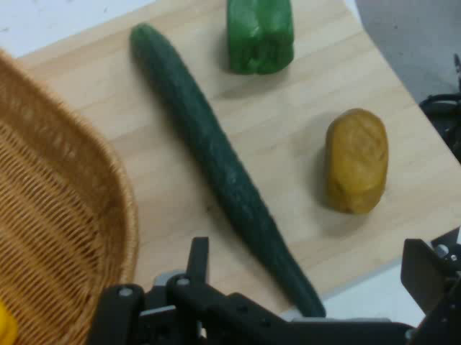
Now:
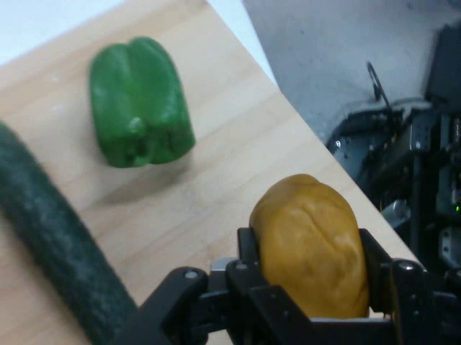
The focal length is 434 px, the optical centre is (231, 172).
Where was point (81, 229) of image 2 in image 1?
[207, 104]
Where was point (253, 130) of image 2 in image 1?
[338, 58]
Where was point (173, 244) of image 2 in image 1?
[267, 130]
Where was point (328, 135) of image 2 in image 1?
hidden
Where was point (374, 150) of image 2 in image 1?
[449, 131]
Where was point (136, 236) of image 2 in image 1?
[241, 122]
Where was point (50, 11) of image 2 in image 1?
out of view
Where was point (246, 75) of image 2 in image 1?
[338, 17]
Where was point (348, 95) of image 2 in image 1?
[432, 88]
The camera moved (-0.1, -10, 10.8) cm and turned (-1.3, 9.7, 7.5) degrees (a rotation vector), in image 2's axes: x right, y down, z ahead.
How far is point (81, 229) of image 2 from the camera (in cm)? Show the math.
Same point in image 1: (207, 104)
Lens distortion: small
With the camera's turn undone = (207, 104) rotated by (1.3, -9.7, -7.5) degrees = (122, 101)
Parallax in y = 101 - 229 = -128 px
Pixels from centre = 101 - 172 = -71 px
Depth = (focal length * move down - pixels from centre * move ahead) / parallax = (434 * (-10) - (-71) * 10.8) / (-128) = (-4340 - (-766.8)) / (-128) = -3573.2 / (-128) = 27.9 cm
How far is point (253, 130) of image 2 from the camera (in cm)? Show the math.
Same point in image 1: (338, 58)
Lens distortion: small
With the camera's turn undone = (338, 58) rotated by (1.3, -9.7, -7.5) degrees = (247, 42)
Parallax in y = 42 - 130 = -88 px
Pixels from centre = 42 - 172 = -130 px
Depth = (focal length * move down - pixels from centre * move ahead) / parallax = (434 * (-10) - (-130) * 10.8) / (-88) = (-4340 - (-1404)) / (-88) = -2936 / (-88) = 33.4 cm
